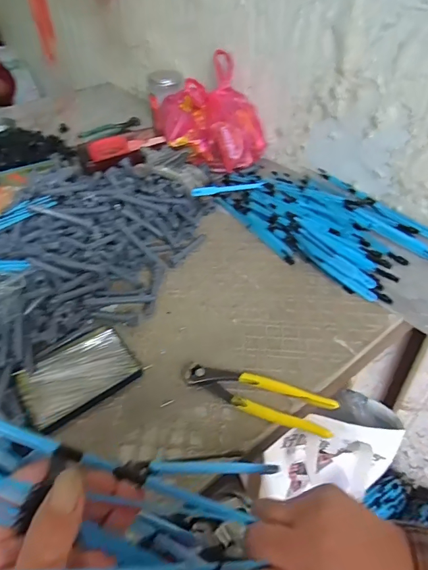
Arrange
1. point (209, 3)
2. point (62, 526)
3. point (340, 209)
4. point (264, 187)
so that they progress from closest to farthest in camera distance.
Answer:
1. point (62, 526)
2. point (340, 209)
3. point (264, 187)
4. point (209, 3)

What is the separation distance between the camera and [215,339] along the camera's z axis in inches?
20.03

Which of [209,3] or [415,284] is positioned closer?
[415,284]

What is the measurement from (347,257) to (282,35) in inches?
17.03

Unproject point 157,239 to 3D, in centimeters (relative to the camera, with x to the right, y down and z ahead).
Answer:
(-9.5, -7.7, 67.2)

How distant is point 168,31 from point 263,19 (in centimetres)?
30.9

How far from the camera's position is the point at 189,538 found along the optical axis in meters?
0.26

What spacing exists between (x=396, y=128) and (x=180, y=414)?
52.4cm

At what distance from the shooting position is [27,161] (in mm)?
845

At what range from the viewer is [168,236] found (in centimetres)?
65.9

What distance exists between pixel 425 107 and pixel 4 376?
25.76 inches

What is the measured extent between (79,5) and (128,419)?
4.198ft

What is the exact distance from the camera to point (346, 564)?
9.78 inches

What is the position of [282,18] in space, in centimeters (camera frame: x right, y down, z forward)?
(11.9, -46.3, 69.3)

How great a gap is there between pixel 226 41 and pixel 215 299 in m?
0.58

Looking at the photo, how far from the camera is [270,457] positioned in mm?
760

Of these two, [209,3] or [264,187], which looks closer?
[264,187]

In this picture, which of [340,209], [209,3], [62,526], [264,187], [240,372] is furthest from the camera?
[209,3]

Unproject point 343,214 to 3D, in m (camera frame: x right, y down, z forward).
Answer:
(0.210, -0.115, 0.646)

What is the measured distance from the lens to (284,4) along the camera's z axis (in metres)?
0.68

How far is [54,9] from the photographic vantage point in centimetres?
135.1

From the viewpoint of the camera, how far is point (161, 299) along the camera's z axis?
56.3 cm

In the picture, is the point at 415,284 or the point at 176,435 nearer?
the point at 176,435
